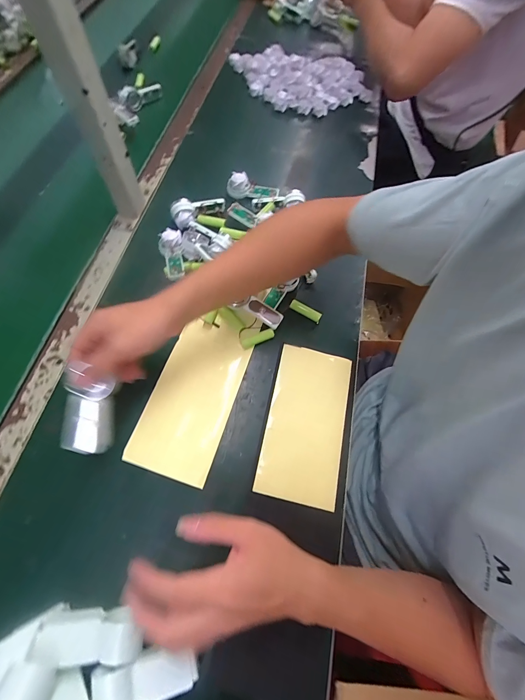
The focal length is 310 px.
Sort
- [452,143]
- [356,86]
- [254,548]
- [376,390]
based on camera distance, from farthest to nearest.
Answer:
1. [452,143]
2. [356,86]
3. [376,390]
4. [254,548]

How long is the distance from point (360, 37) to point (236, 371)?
89.5 cm

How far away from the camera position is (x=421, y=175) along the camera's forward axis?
2.905 feet

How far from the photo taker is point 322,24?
77.3 cm

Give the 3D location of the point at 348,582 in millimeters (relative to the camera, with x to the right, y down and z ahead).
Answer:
(82, 222, 306)

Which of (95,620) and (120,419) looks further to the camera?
(120,419)

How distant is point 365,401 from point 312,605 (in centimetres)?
31.1

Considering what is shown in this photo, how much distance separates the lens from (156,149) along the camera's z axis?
0.599m

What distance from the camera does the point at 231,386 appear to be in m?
0.434

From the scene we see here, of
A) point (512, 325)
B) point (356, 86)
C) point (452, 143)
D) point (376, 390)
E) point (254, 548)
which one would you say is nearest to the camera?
point (512, 325)

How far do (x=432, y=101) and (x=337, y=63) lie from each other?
0.241 meters

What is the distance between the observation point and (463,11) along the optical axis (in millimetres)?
505

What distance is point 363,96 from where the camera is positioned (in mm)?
693

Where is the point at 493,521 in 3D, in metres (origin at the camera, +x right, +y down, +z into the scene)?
(0.188, 0.139, 0.261)

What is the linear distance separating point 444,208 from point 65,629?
501 millimetres

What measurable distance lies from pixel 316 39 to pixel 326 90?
248mm

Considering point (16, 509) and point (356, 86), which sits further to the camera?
point (356, 86)

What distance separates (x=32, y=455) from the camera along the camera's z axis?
15.11 inches

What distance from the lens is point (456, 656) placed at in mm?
312

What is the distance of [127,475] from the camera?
1.248 feet

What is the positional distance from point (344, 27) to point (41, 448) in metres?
1.135

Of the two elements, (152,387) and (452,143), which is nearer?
(152,387)

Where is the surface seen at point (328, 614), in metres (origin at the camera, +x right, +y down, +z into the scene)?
(0.059, 0.240, 0.292)
